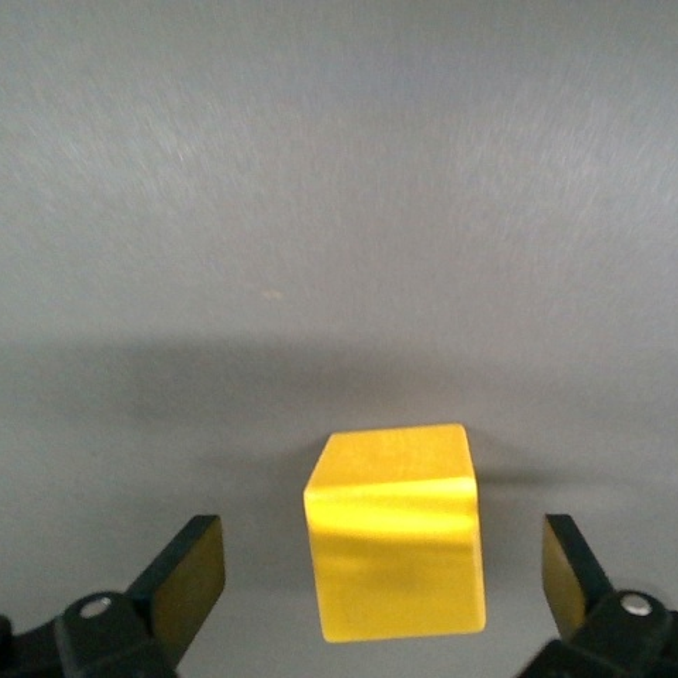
Operator: What depth would a depth sensor at the camera report for the block at <397, 531>?
Robot: 0.150 meters
Operator: What's the block at <397, 531>'s width?
Robot: 0.047 meters
